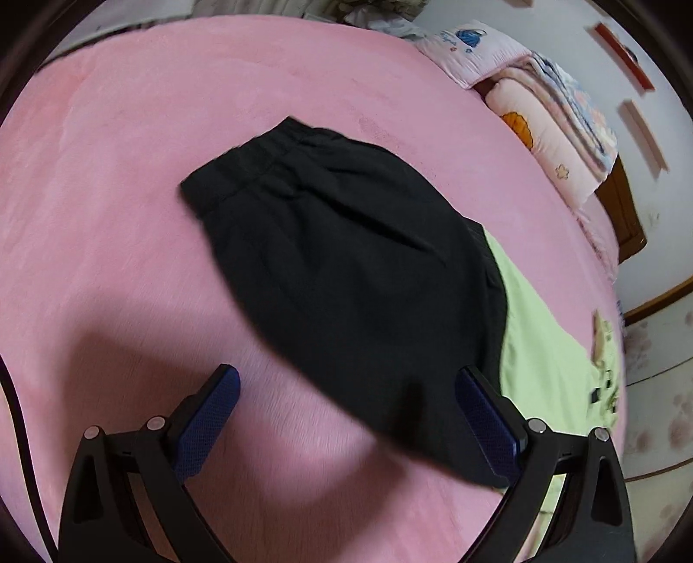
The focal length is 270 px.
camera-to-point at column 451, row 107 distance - 438 millimeters.
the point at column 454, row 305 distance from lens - 151 millimeters.
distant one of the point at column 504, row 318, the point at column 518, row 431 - The point at column 504, row 318.
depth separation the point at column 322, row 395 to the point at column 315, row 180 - 28 millimeters.
